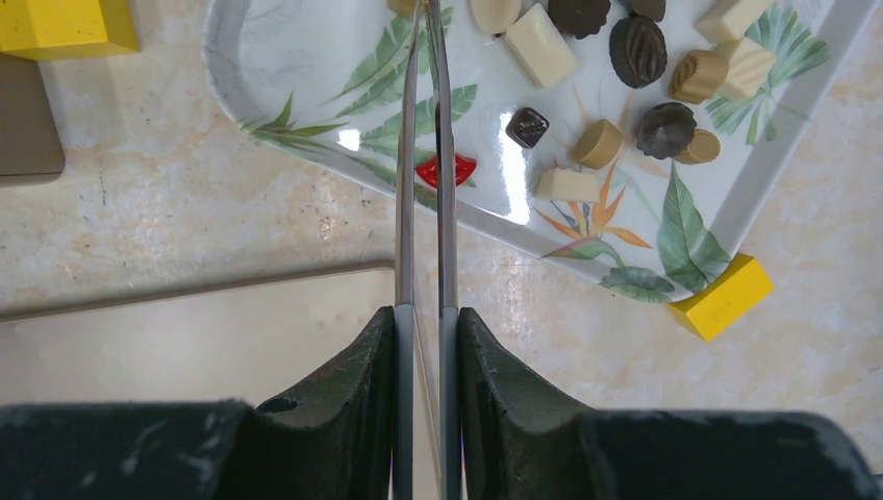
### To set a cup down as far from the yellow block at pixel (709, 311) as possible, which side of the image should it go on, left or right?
Left

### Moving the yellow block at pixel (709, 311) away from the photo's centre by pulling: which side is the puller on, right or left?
Right

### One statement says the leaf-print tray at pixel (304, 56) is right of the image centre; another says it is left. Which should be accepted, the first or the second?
The second

